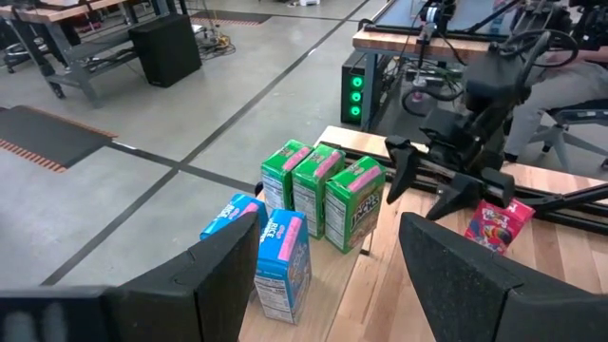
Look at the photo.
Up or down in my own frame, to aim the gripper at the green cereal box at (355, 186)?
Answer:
Shift down.
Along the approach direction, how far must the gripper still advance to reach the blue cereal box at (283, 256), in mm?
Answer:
158 millimeters or so.
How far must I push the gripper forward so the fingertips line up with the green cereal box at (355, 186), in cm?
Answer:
I'd say 24.8 centimeters.
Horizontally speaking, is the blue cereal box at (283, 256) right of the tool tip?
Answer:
no
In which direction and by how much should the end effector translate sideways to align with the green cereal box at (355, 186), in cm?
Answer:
About 4.9 centimeters to the right.
